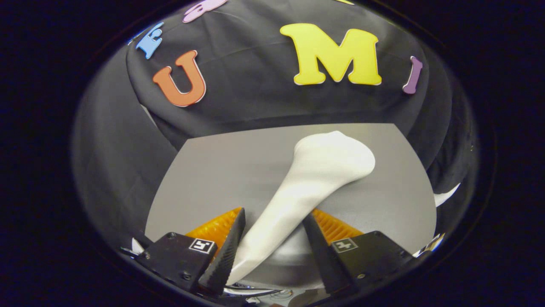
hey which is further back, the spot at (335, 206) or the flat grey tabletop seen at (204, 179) The flat grey tabletop seen at (204, 179) is further.
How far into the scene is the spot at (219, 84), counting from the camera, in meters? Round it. Depth: 0.43 m.
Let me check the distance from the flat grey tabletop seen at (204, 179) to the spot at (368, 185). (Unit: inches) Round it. roughly 9 in
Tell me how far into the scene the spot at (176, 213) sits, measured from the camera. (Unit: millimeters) Estimated at 146 mm.
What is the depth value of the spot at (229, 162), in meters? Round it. Looks like 0.20 m.
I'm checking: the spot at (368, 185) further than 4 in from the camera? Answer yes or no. Yes.
